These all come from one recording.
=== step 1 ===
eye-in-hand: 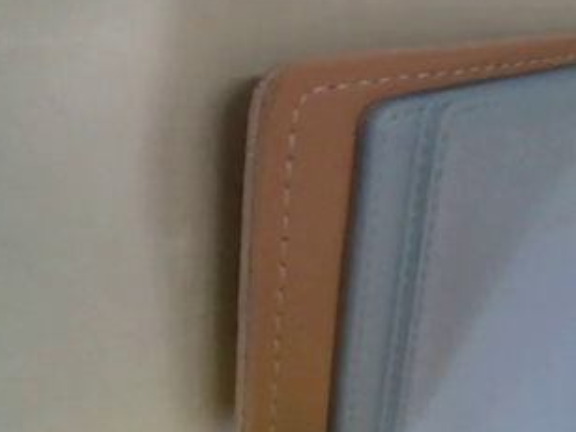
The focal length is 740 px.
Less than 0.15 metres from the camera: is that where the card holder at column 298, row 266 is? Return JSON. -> {"value": true}
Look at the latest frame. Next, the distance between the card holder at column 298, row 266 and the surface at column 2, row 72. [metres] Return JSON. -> {"value_m": 0.035}
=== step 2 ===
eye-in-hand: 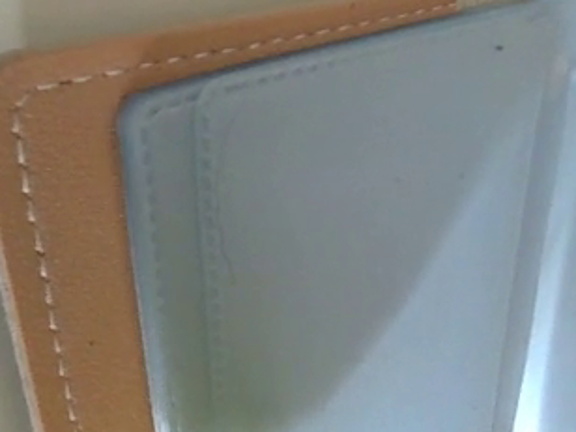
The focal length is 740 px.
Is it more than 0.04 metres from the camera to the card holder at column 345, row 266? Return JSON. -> {"value": true}
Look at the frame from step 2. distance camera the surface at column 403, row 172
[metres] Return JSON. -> {"value_m": 0.095}
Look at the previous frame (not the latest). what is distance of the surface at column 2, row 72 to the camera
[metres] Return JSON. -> {"value_m": 0.059}
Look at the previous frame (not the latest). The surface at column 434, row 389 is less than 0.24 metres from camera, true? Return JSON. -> {"value": true}
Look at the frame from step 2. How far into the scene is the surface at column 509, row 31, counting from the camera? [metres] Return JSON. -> {"value_m": 0.098}
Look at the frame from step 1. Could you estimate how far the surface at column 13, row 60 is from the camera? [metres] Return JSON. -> {"value_m": 0.059}
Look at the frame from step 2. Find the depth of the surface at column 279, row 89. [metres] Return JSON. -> {"value_m": 0.079}
